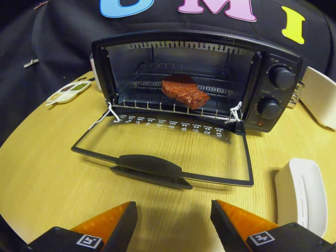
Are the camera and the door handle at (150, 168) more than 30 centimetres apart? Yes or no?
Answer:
No
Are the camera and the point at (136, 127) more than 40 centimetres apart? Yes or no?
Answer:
No
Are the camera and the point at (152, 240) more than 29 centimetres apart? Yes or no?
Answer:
No
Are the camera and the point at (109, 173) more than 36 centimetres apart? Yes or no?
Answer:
No
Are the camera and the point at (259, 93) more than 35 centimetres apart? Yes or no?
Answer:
No
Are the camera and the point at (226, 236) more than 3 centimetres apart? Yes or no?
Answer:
Yes
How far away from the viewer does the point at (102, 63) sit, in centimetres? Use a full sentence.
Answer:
The camera depth at the point at (102, 63) is 23.3 centimetres.
